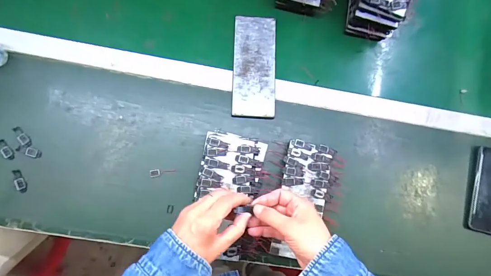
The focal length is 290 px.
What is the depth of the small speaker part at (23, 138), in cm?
50.6
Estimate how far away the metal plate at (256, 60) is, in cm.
56.0
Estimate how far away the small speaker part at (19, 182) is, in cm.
49.8
